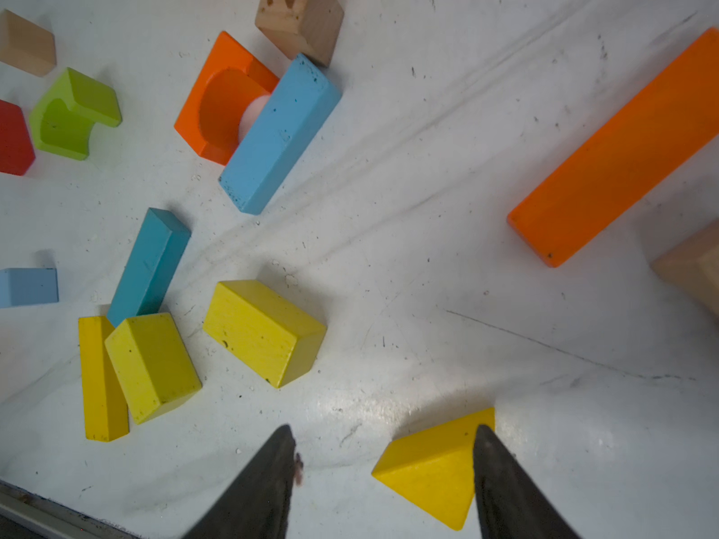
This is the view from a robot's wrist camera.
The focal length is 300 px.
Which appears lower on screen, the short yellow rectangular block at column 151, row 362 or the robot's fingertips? The robot's fingertips
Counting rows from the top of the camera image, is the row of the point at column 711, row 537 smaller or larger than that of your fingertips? Larger
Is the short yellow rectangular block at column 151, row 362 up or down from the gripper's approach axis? down
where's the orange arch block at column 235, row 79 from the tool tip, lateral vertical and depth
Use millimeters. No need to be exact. left by 86, then up by 101, then forward by 136
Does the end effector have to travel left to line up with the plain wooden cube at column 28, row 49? Yes
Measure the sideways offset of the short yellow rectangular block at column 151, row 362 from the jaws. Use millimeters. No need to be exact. left by 151
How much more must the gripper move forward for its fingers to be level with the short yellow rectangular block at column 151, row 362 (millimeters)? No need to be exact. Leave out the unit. 85
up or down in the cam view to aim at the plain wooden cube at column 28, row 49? up
